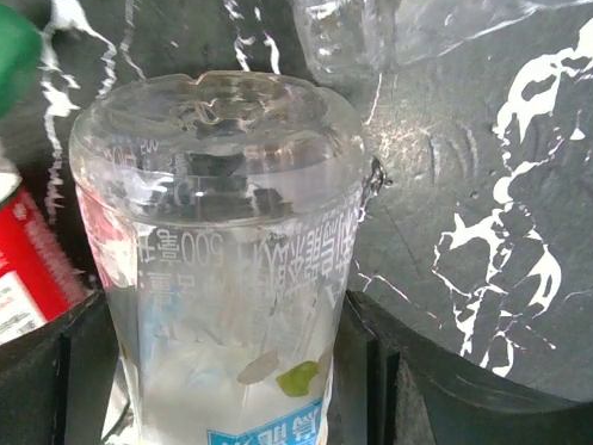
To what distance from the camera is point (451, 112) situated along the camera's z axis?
0.17 m

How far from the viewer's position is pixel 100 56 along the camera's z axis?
16.2 cm

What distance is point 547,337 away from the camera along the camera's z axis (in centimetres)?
22.2

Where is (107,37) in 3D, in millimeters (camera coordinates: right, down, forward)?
(-59, -58, 160)

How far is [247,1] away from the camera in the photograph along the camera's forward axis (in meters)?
0.16

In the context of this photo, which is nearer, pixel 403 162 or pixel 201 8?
pixel 201 8

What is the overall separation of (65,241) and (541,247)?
0.595ft

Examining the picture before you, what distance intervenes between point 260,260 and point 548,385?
7.61 inches

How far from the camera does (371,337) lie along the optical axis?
0.11 meters

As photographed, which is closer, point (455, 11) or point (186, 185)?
point (186, 185)

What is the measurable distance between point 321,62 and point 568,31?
2.95 inches

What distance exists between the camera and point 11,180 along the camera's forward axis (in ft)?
0.51

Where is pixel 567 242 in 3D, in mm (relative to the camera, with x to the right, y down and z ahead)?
(101, 8, 201)

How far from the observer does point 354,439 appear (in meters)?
0.12

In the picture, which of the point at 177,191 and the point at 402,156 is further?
the point at 402,156

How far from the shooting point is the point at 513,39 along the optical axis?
0.17m

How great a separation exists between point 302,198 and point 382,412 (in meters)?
0.04
